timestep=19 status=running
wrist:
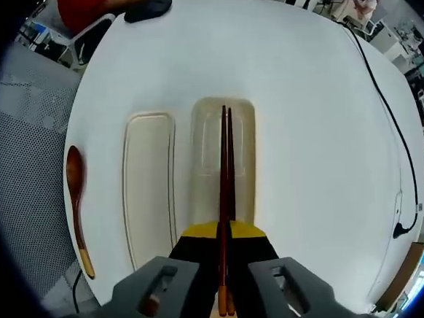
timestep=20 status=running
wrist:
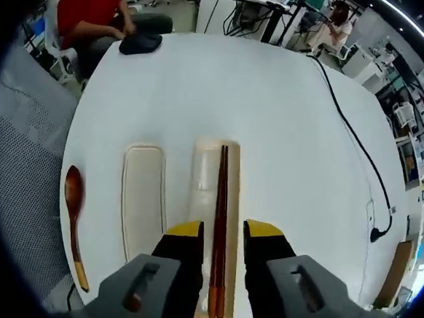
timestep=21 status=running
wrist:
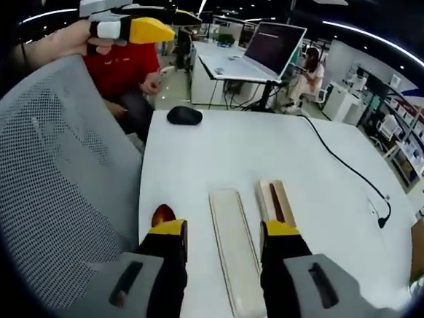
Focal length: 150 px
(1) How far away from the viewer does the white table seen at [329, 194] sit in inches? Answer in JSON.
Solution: {"value_in": 11.6}
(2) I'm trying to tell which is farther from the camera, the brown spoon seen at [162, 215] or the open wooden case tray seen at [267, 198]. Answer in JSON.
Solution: {"value": "open wooden case tray"}
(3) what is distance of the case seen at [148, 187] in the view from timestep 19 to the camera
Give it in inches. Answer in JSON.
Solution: {"value_in": 5.4}
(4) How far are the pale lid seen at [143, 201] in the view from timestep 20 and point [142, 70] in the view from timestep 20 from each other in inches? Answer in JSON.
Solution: {"value_in": 8.7}
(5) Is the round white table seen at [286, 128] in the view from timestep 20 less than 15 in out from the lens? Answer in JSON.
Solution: {"value": true}
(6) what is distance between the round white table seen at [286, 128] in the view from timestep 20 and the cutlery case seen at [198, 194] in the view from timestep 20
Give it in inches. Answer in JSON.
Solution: {"value_in": 6.6}
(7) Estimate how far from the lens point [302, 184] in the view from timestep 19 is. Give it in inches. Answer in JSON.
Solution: {"value_in": 5.3}
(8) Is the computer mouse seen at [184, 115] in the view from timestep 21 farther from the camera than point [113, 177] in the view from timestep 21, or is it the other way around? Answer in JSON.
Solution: {"value": "computer mouse seen at [184, 115] in the view from timestep 21"}
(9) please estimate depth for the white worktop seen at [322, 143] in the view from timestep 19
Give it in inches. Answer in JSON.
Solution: {"value_in": 5.5}
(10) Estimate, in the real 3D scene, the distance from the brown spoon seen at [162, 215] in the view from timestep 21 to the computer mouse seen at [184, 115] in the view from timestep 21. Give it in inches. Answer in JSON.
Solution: {"value_in": 11.0}
